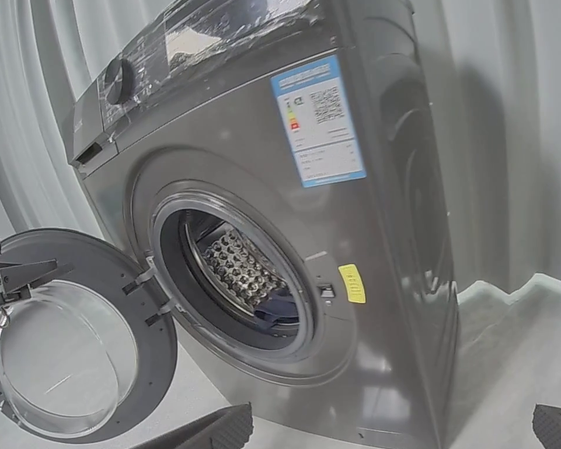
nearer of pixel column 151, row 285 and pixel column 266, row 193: Pixel column 266, row 193
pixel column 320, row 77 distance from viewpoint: 25 cm
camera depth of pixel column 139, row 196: 52 cm
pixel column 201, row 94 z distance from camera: 33 cm
